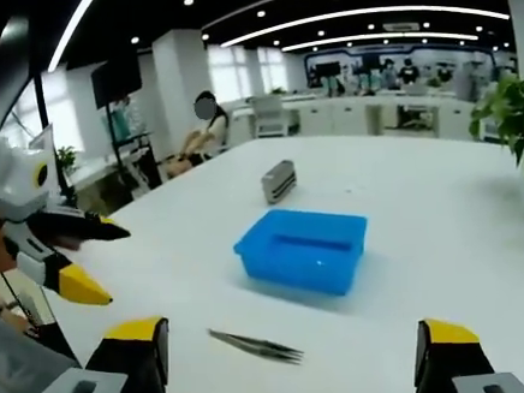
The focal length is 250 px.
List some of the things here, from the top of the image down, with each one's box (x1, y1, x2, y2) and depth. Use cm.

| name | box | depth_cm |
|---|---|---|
| black monitor | [361, 53, 381, 73] | 478.6 |
| black monitor | [91, 54, 142, 108] | 140.1 |
| black monitor | [315, 61, 341, 78] | 530.6 |
| white office chair | [404, 83, 428, 96] | 389.5 |
| white desk | [230, 93, 474, 145] | 259.6 |
| white office chair | [251, 95, 290, 138] | 306.4 |
| white office chair | [480, 118, 501, 143] | 184.1 |
| white desk | [69, 149, 147, 190] | 174.7 |
| gray stapler | [262, 160, 297, 204] | 56.9 |
| blue plastic tray | [234, 209, 367, 296] | 40.3 |
| metal tweezers | [208, 329, 303, 364] | 24.9 |

